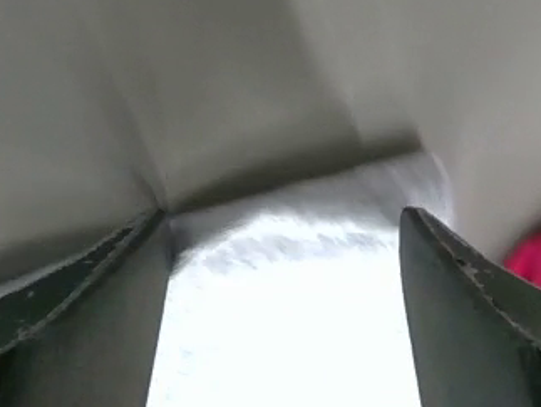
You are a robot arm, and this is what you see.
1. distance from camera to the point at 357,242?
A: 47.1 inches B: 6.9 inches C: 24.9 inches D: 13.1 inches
B
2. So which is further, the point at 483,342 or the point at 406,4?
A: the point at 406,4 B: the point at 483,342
A
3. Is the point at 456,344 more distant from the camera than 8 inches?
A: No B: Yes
A
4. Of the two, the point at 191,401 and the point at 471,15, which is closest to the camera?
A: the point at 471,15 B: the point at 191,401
A
